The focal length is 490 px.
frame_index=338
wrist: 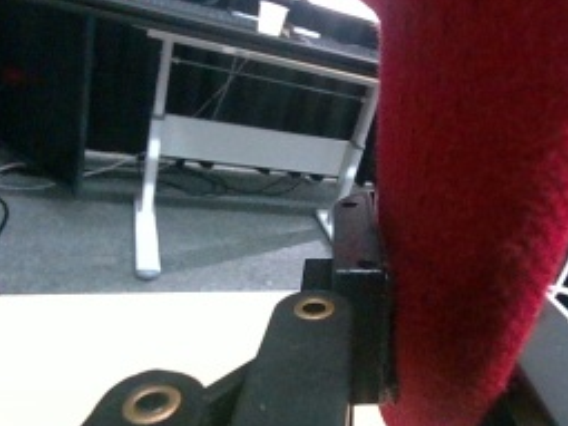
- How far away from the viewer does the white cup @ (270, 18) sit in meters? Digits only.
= 1.36
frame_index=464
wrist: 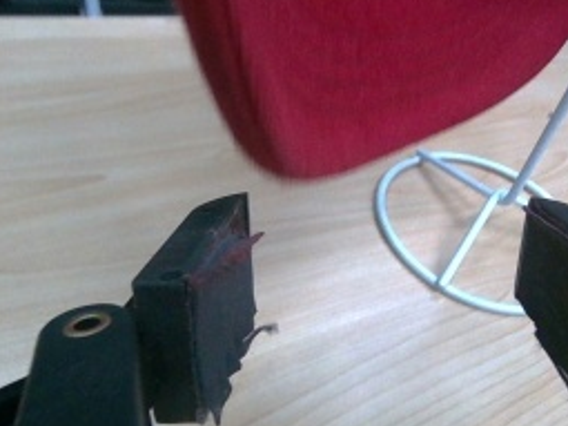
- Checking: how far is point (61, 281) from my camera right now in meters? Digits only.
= 0.23
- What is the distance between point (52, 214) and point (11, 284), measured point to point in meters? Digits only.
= 0.04
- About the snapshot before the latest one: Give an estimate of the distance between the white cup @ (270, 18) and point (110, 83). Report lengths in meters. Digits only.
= 0.82
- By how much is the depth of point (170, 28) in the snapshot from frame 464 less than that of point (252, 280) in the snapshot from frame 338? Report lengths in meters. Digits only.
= 1.16
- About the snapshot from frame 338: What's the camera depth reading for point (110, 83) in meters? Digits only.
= 1.91
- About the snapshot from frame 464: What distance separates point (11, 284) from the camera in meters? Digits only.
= 0.23
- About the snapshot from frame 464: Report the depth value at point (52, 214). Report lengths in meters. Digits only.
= 0.26
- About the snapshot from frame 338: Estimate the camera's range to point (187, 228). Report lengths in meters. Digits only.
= 1.77
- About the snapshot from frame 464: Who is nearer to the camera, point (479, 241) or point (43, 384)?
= point (43, 384)
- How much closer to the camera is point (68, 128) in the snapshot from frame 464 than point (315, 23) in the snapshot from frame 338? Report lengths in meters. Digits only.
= 1.35
